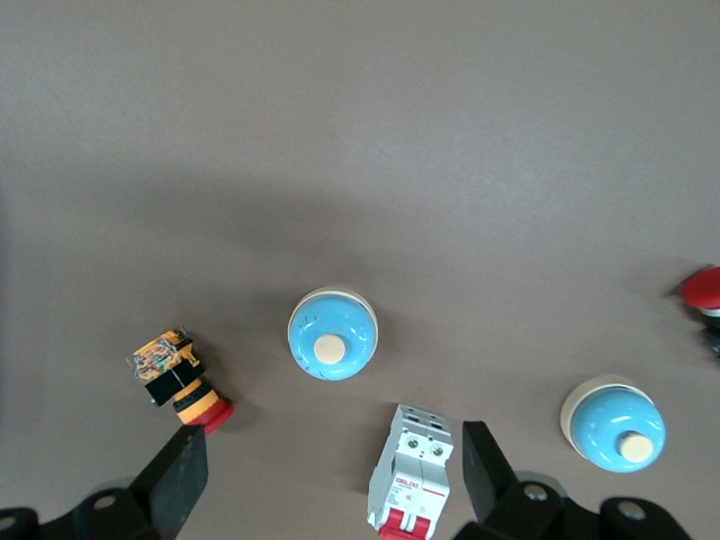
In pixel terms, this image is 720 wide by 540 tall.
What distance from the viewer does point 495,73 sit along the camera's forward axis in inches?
11.12

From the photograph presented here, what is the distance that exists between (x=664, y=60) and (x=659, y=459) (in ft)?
0.93

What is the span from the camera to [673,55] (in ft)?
0.91

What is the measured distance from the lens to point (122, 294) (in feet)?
1.05

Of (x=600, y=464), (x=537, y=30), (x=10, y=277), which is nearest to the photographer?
(x=537, y=30)

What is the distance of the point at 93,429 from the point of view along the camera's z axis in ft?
1.12

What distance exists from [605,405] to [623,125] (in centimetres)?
18.9

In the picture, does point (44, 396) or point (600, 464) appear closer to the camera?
point (600, 464)

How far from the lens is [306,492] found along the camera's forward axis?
343 mm

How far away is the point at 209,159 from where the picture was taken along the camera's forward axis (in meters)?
0.30

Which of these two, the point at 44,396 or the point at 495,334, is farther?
the point at 44,396

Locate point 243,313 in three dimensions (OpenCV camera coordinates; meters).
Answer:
(-0.087, 0.030, 0.318)

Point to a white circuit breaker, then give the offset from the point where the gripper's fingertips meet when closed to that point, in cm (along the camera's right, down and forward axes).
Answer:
(411,469), offset (4.2, 6.6, 11.1)

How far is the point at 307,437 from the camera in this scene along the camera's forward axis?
334 mm

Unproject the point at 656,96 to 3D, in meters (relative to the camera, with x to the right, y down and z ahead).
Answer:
(0.191, -0.114, 0.281)

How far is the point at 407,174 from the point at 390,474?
198mm

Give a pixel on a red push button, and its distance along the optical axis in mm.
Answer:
(702, 291), 284 mm

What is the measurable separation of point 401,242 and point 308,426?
15.8cm

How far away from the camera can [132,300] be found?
320 mm
